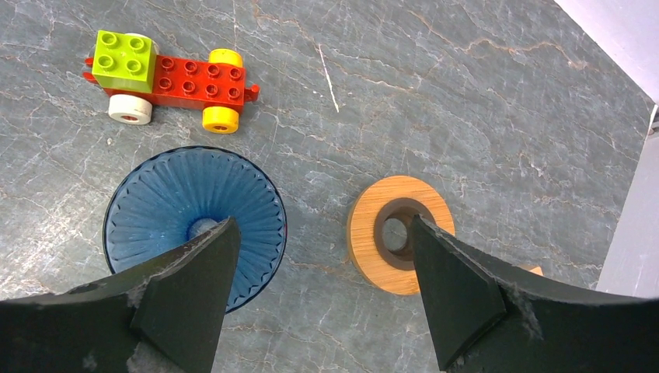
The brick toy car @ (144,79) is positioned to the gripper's left.
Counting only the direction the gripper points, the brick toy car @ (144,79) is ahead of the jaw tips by 11.2 cm.
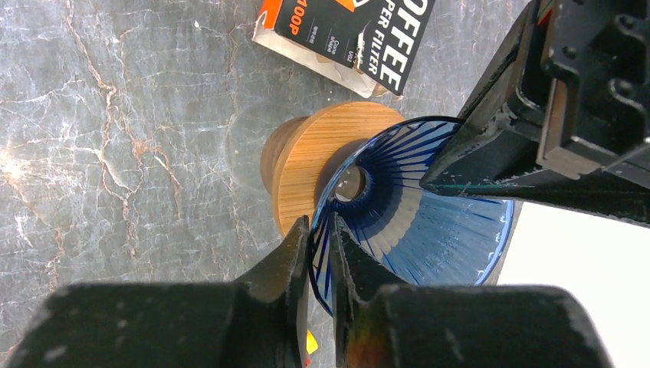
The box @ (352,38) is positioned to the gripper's right.
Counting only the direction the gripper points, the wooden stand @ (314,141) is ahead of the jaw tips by 4.3 cm.
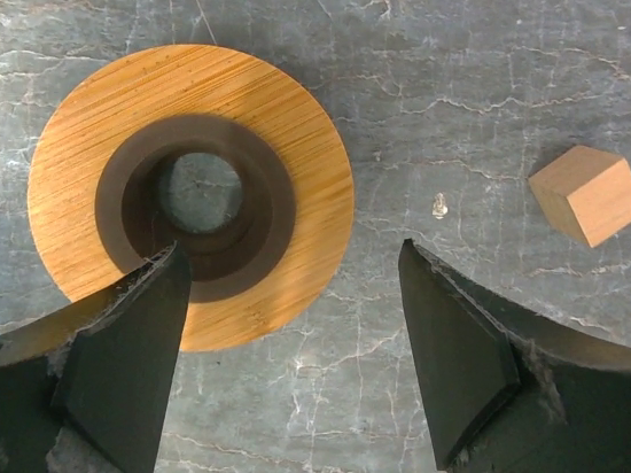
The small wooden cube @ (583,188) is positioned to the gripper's right.
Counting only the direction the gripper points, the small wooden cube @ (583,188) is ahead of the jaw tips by 3.1 cm.
